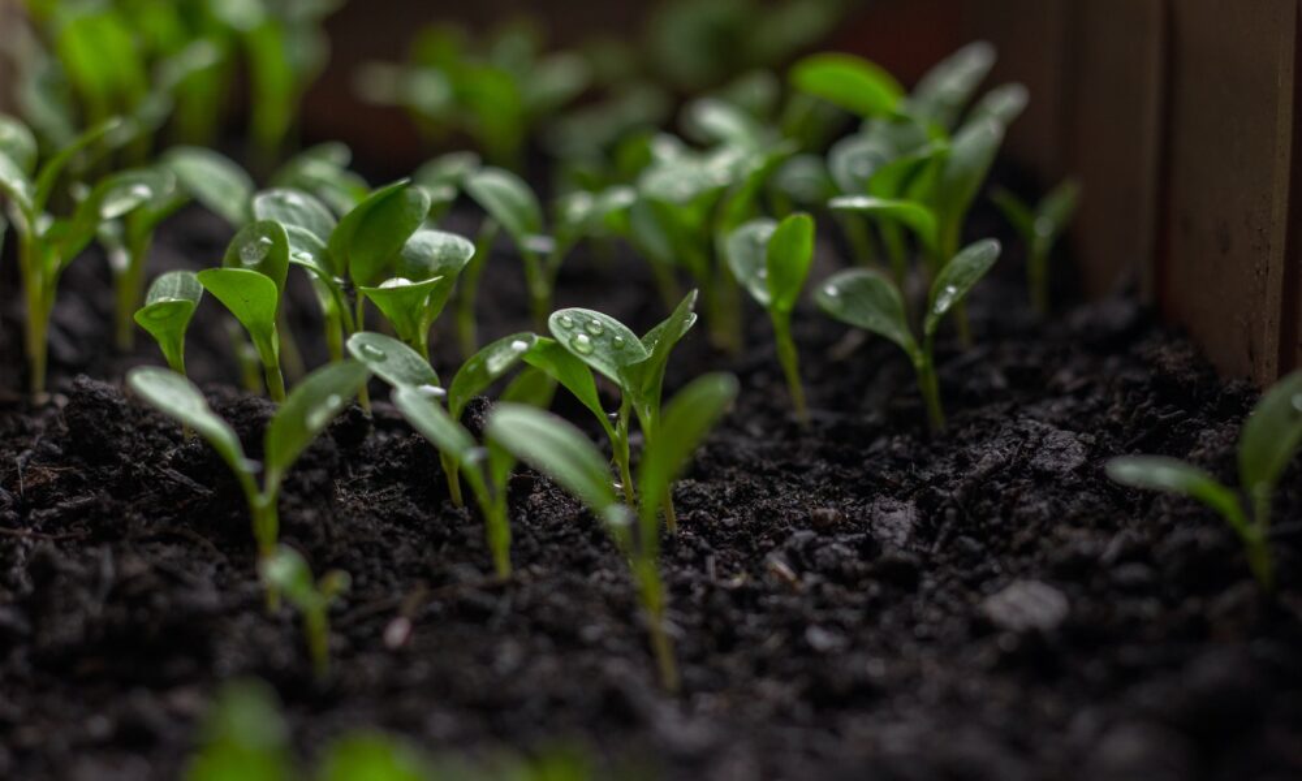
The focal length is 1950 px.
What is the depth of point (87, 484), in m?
0.289
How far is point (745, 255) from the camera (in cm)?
31.7
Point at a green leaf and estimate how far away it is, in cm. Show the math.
Position in the image: (682, 435)
Endpoints: (642, 516), (720, 374)
Size in pixels = √((720 − 642)² + (516 − 374)²) = 162 px
True size ≈ 2.0 cm
Depth = focal length × true size / size in pixels = 1950 × 2.0 / 162 = 24.1 cm
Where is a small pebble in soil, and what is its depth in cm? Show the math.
Position in the image: (1026, 607)
Endpoints: (981, 608), (1069, 607)
Size in pixels = √((1069 − 981)² + (608 − 607)²) = 88 px
True size ≈ 1.1 cm
Depth = focal length × true size / size in pixels = 1950 × 1.1 / 88 = 24.4 cm
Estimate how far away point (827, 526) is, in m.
0.283
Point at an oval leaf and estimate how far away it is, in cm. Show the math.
Position in the image: (848, 83)
Endpoints: (792, 68), (901, 98)
Size in pixels = √((901 − 792)² + (98 − 68)²) = 113 px
True size ≈ 2.0 cm
Depth = focal length × true size / size in pixels = 1950 × 2.0 / 113 = 34.5 cm
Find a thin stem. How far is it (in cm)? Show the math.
Position in the image: (790, 365)
Endpoints: (779, 313), (803, 424)
Size in pixels = √((803 − 779)² + (424 − 313)²) = 114 px
True size ≈ 1.9 cm
Depth = focal length × true size / size in pixels = 1950 × 1.9 / 114 = 32.5 cm
